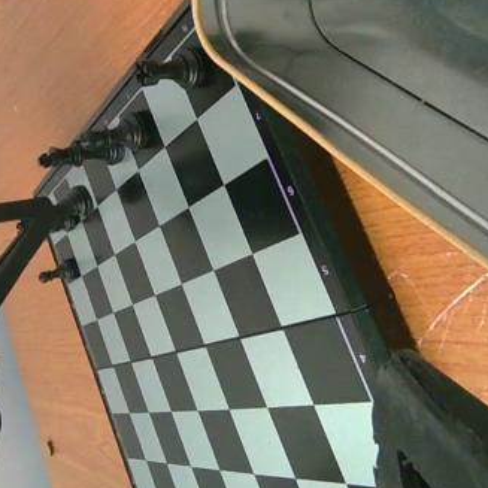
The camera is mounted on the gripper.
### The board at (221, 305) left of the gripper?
no

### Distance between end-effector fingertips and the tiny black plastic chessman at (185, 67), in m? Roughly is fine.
0.16

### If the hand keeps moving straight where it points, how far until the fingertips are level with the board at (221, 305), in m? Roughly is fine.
0.14

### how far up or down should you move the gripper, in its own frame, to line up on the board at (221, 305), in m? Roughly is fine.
down 0.11

